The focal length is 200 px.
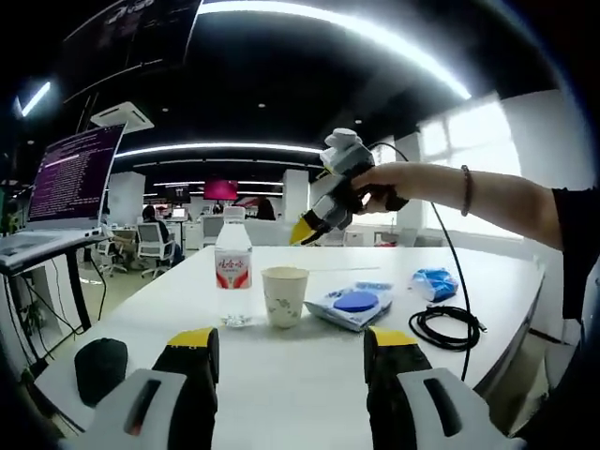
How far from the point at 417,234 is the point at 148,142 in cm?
541.7

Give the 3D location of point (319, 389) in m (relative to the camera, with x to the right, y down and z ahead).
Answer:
(0.023, 0.148, 0.154)

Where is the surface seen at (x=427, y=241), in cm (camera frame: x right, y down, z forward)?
(179.3, 3.3, 226.6)

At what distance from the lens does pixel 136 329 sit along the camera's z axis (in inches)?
7.94

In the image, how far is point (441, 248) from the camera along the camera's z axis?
4.422ft

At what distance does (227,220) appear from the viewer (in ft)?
0.875

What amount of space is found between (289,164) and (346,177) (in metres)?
5.485

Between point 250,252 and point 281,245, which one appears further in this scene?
point 281,245

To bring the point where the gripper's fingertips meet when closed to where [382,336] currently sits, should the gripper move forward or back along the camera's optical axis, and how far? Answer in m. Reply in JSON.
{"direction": "back", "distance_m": 0.034}

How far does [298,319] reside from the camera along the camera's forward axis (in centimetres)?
28.9

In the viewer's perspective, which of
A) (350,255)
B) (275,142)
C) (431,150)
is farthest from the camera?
(275,142)

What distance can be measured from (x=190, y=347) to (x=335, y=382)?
0.157 metres

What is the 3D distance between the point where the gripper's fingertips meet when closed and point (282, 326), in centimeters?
17.4

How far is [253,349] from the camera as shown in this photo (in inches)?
8.69

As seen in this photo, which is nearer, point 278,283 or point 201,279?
point 278,283

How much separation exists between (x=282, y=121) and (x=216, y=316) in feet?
12.324

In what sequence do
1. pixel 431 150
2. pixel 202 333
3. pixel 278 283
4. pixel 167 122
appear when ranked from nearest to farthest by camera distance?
1. pixel 202 333
2. pixel 278 283
3. pixel 431 150
4. pixel 167 122

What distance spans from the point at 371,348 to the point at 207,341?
8.3cm

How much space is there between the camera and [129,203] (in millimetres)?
3663

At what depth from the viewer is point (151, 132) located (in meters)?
2.838

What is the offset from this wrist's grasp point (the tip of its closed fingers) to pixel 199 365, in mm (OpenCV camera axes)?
(-39, 4, -58)

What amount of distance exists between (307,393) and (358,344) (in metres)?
0.113

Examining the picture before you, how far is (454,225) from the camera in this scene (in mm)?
2082

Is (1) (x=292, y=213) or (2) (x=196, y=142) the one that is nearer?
(2) (x=196, y=142)

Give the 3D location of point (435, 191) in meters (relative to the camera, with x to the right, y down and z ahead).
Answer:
(0.175, -0.059, 0.199)

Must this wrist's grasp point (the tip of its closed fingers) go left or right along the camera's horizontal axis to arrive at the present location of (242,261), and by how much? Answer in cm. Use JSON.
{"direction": "left", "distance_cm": 7.0}

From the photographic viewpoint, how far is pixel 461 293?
36.9 cm
